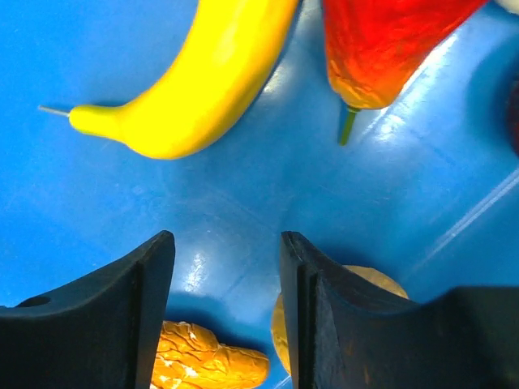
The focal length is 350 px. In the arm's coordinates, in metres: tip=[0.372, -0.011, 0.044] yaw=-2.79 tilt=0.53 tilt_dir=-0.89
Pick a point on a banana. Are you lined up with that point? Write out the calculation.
Banana: pixel (215, 77)
Going straight down, the gripper lands at: (237, 212)
Offset right in the picture ≈ 0.000 m
Offset up in the picture ≈ 0.066 m
Picture right, in the arm's axes = (cos(yaw), sin(yaw)) = (cos(-2.79), sin(-2.79)) = (-0.939, -0.344)
Picture up, in the arm's axes = (-sin(yaw), cos(yaw)) = (0.344, -0.939)
Move = offset right × picture right + offset up × picture up = 0.000 × (-0.939, -0.344) + 0.066 × (0.344, -0.939) = (0.023, -0.062) m
New position = tip + move = (0.372, -0.011) + (0.023, -0.062) = (0.395, -0.073) m
Distance to move = √(0.023² + (-0.062)²) = 0.066 m
Lined up (within 0.02 m)? 0.066 ≥ 0.02, so no
